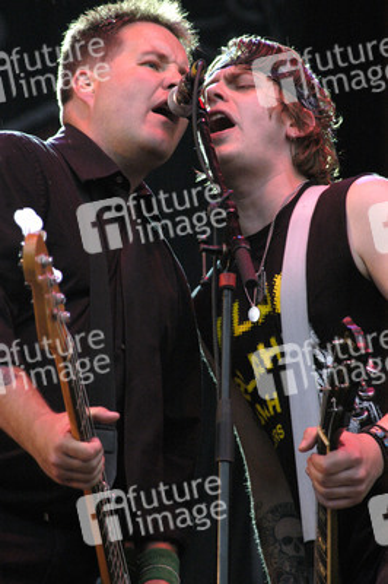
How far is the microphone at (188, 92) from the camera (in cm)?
589.0
